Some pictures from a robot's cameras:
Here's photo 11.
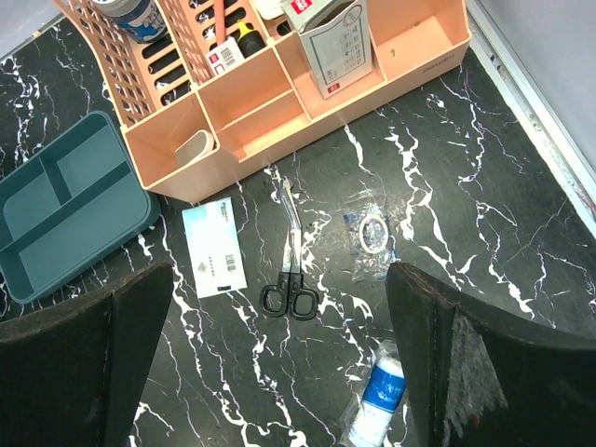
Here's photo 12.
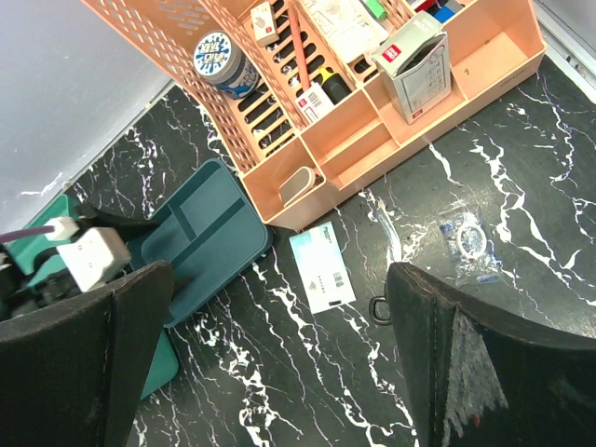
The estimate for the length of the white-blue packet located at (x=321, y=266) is 9.9 cm.
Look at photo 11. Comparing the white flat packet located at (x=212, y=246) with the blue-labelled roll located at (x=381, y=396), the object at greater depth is the white flat packet.
